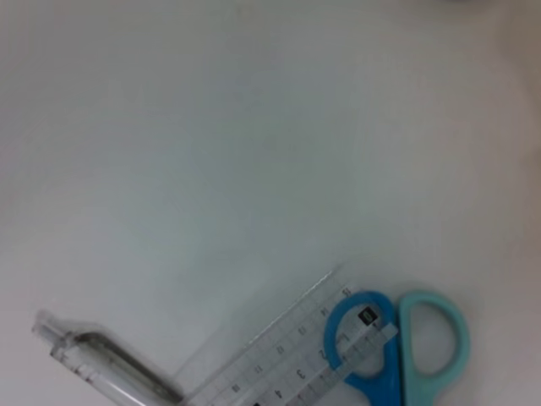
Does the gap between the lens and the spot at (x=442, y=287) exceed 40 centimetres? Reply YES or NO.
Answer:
NO.
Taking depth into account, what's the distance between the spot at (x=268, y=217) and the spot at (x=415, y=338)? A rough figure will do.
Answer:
7 centimetres.
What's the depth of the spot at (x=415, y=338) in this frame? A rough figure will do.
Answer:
19 centimetres.
